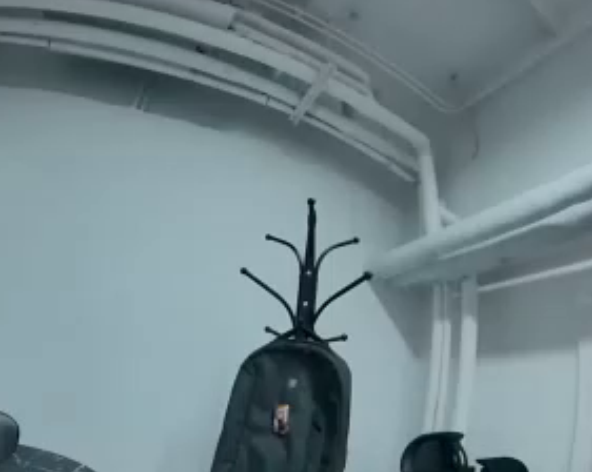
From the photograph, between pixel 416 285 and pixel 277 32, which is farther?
pixel 416 285

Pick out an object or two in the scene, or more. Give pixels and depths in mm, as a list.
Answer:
- backpack (281,420): 700 mm

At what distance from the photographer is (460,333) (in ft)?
6.03

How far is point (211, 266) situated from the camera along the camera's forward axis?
5.210 ft

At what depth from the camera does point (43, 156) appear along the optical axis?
1.32 metres

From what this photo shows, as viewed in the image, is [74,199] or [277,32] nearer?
[74,199]

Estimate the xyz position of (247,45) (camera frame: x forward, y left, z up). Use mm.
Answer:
(1585, 185, 968)

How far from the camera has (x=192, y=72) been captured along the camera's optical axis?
5.502ft

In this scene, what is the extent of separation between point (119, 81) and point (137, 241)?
42.35 inches

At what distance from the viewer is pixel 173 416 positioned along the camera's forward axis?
1210 mm

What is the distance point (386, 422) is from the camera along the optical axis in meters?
1.87

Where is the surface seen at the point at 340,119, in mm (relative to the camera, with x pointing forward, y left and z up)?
(2003, -277, 690)

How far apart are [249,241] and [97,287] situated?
0.84 metres

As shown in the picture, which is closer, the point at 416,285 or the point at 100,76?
the point at 100,76

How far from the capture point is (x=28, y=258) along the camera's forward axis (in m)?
1.11

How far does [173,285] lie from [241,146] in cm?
98.3

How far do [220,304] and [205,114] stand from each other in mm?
1179

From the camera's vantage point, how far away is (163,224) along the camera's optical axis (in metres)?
1.53
